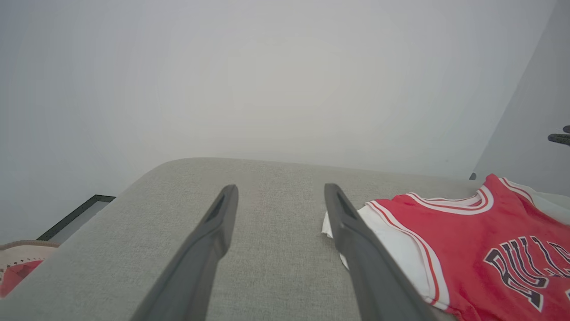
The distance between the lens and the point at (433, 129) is 62.9 cm.
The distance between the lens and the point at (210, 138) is 70.9 cm.
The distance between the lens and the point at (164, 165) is 47.2 cm.
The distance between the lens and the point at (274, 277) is 22.9 cm.
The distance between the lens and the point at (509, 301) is 18.5 cm.
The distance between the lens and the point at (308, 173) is 43.0 cm.
